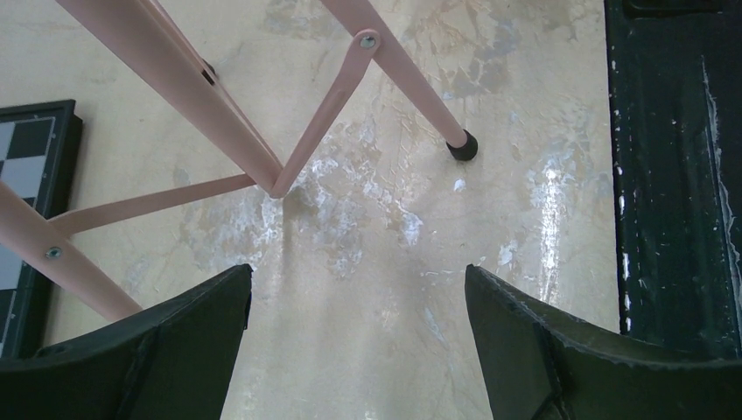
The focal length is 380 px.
Straight-line distance, gripper fingertips to the tripod legs seen at (175, 79) in mm? Just the number.
Answer:
107
how far is the hand from the black-and-white chessboard seen at (25, 175) at the finger tips
[mm] Just the number.
Answer:
316
